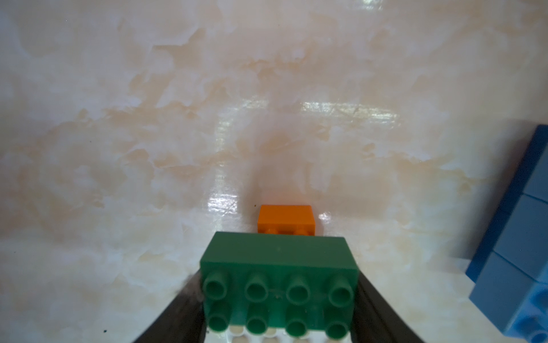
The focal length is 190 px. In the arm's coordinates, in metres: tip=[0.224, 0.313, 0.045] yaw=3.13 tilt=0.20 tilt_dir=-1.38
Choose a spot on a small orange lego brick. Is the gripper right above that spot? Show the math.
Small orange lego brick: at (284, 219)
Going straight down, the gripper lands at: (275, 276)
Error right in the picture ~ 0.004 m
Error up in the picture ~ 0.019 m
Picture right, in the arm's axes = (cos(yaw), sin(yaw)) = (cos(3.13), sin(3.13)) = (-1.000, 0.012)
Picture up, in the arm's axes = (-sin(yaw), cos(yaw)) = (-0.012, -1.000)
Move = error right * picture right + error up * picture up = 0.004 * (-1.000, 0.012) + 0.019 * (-0.012, -1.000) = (-0.004, -0.019) m
New position = tip + move = (0.224, 0.313) + (-0.004, -0.019) = (0.220, 0.294) m
Distance to move = sqrt((-0.004)**2 + (-0.019)**2) = 0.019 m
Lined up (within 0.02 m)? 0.019 < 0.02, so yes
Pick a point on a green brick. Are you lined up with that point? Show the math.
Green brick: at (276, 280)
Going straight down, the gripper lands at: (275, 276)
Error right in the picture ~ 0.001 m
Error up in the picture ~ 0.018 m (measured parallel to the ground, though from here the point appears below the landing spot)
Picture right, in the arm's axes = (cos(yaw), sin(yaw)) = (cos(3.13), sin(3.13)) = (-1.000, 0.012)
Picture up, in the arm's axes = (-sin(yaw), cos(yaw)) = (-0.012, -1.000)
Move = error right * picture right + error up * picture up = 0.001 * (-1.000, 0.012) + 0.018 * (-0.012, -1.000) = (-0.001, -0.018) m
New position = tip + move = (0.224, 0.313) + (-0.001, -0.018) = (0.223, 0.295) m
Distance to move = sqrt((-0.001)**2 + (-0.018)**2) = 0.018 m
Lined up (within 0.02 m)? 0.018 < 0.02, so yes
